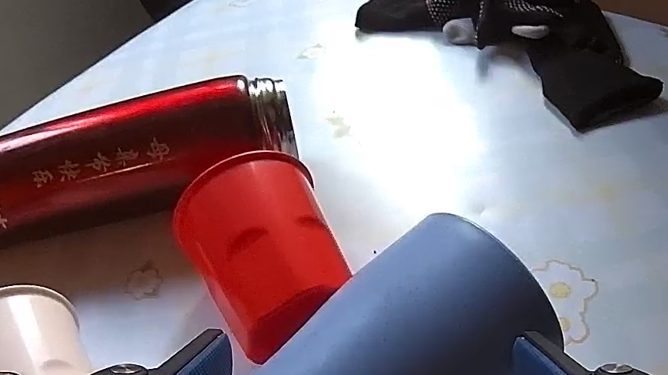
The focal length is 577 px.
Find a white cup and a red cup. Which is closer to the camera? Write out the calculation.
White cup: at (10, 339), depth ≈ 16.7 cm
Red cup: at (255, 255), depth ≈ 20.2 cm
Comparison: 16.7 < 20.2
Closer: white cup
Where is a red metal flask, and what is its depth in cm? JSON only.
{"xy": [110, 174], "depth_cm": 25.6}
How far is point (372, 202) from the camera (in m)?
0.285
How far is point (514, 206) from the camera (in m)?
0.275
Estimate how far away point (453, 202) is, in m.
0.280
